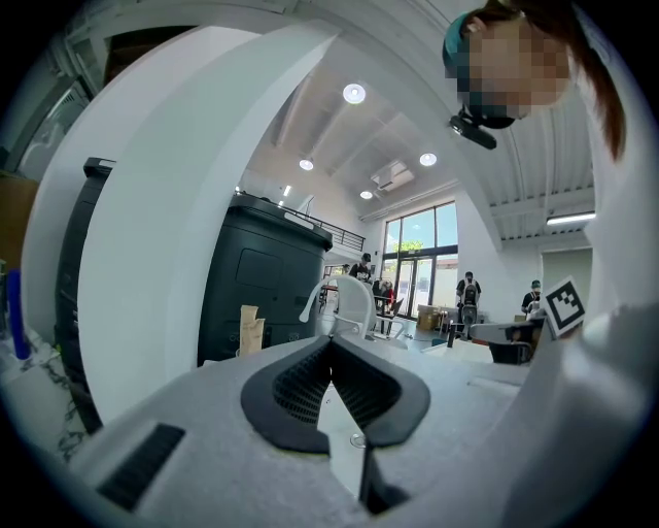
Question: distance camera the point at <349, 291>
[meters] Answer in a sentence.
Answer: The point at <349, 291> lies at roughly 1.286 meters from the camera.

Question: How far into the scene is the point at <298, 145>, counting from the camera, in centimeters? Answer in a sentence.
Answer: Relative to the camera, the point at <298, 145> sits at a depth of 464.7 centimeters.

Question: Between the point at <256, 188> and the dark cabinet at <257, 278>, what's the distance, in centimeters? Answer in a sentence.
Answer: The distance of the point at <256, 188> from the dark cabinet at <257, 278> is about 576.1 centimeters.

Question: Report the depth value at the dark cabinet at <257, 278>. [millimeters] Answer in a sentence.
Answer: From the lens, the dark cabinet at <257, 278> is about 521 millimeters away.

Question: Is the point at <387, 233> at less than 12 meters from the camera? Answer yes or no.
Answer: yes

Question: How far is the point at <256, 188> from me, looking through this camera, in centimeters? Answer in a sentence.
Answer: In camera coordinates, the point at <256, 188> has a depth of 504.7 centimeters.

